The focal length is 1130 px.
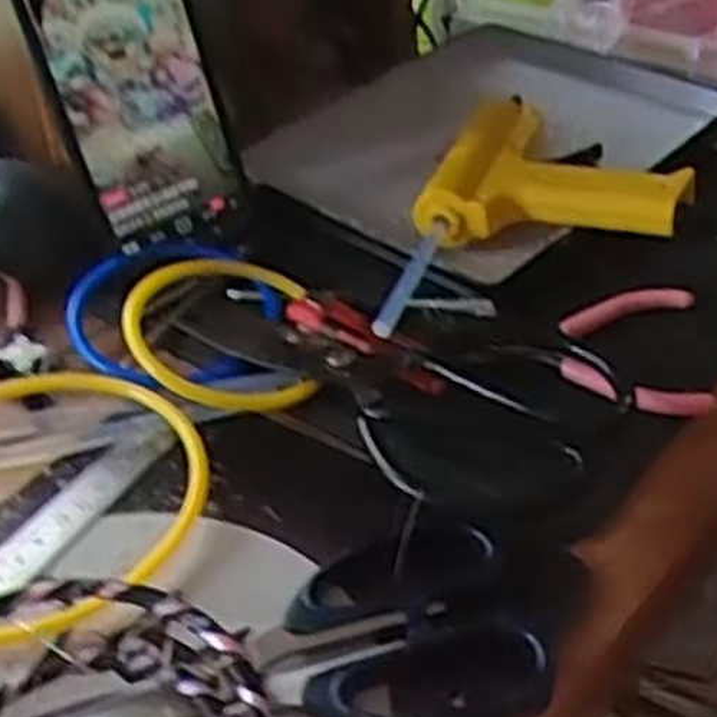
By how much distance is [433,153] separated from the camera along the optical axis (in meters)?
0.623

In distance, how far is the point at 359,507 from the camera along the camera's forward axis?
1.361 ft

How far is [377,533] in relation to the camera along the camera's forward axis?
401 millimetres

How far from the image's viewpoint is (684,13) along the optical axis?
0.772 metres

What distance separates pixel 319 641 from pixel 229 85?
372 millimetres

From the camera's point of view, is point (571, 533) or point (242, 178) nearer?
point (571, 533)

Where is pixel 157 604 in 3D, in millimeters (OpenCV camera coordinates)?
(-65, 80, 373)

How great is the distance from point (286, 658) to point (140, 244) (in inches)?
9.32

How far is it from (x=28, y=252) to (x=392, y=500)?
0.233 m

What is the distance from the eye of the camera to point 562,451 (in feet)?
1.367

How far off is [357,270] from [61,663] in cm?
24.9

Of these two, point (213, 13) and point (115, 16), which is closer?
point (115, 16)

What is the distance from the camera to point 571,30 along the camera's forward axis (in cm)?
73.1

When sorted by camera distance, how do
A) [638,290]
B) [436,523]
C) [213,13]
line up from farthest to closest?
[213,13] → [638,290] → [436,523]

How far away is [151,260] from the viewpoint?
53.1 cm

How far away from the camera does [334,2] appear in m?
0.687

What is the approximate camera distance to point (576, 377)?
1.528 feet

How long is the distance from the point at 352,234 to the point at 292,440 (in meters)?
0.127

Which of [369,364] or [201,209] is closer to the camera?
[369,364]

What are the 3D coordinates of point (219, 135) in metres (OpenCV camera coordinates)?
(-0.065, -0.105, 0.544)

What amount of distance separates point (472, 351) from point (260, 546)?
12.8cm

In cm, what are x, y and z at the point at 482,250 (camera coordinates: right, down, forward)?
(5.9, -5.1, 53.9)

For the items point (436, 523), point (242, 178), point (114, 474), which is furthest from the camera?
point (242, 178)
